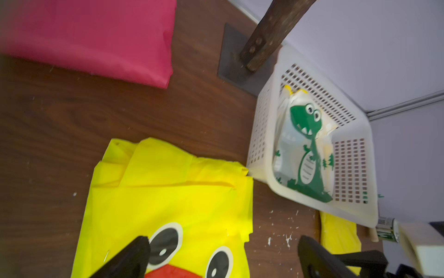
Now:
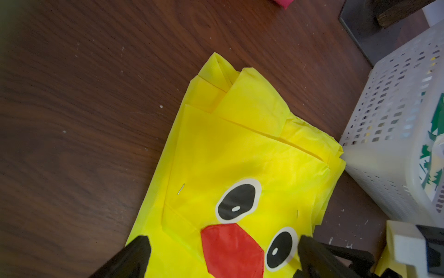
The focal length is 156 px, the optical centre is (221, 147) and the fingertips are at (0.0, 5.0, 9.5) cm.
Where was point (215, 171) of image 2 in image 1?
[134, 229]
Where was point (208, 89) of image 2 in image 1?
[113, 167]
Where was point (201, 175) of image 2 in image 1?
[122, 237]
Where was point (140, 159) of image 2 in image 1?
[63, 245]
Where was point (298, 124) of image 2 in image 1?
[201, 164]
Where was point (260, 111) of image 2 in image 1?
[162, 168]
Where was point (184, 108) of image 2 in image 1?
[92, 190]
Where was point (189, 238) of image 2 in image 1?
out of view
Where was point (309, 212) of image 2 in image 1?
[236, 227]
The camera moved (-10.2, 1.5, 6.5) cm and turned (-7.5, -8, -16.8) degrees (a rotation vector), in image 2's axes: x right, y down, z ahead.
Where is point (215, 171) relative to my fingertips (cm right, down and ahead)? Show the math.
Same point in image 1: (134, 229)
Lens distortion: small
Without the rotation = (134, 229) rotated by (7.5, 8, 16.8) degrees = (149, 178)
Parallax in x = 149 - 215 = -66 px
Pixels from centre = 149 - 221 = -72 px
Depth = (focal length × move right - pixels from centre × move ahead) / parallax = (156 × (-10.2) - (-72) × 6.5) / (-66) = (-1591.2 - (-468)) / (-66) = -1123.2 / (-66) = 17.0 cm
Right of the camera = (x - centre x) × depth / focal length = (215 - 221) × 17.0 / 156 = -0.7 cm
Down from the camera = (y - centre y) × depth / focal length = (171 - 147) × 17.0 / 156 = 2.6 cm
Offset = (right, down, depth) - fingertips = (-0.7, 2.6, 17.0) - (0.0, 5.0, 9.5) = (-0.7, -2.4, 7.5) cm
Is that point where the fingertips would close? no
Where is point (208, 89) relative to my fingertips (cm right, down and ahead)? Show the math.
Same point in image 1: (113, 167)
Lens distortion: small
Without the rotation = (113, 167) rotated by (7.5, 8, 16.8) degrees = (144, 119)
Parallax in x = 144 - 208 = -64 px
Pixels from centre = 144 - 221 = -77 px
Depth = (focal length × move right - pixels from centre × move ahead) / parallax = (156 × (-10.2) - (-77) × 6.5) / (-64) = (-1591.2 - (-500.5)) / (-64) = -1090.7 / (-64) = 17.0 cm
Right of the camera ≈ -1.4 cm
Down from the camera ≈ -6.0 cm
Offset = (right, down, depth) - fingertips = (-1.4, -6.0, 17.0) - (0.0, 5.0, 9.5) = (-1.4, -11.0, 7.5) cm
Is that point where the fingertips would close? no
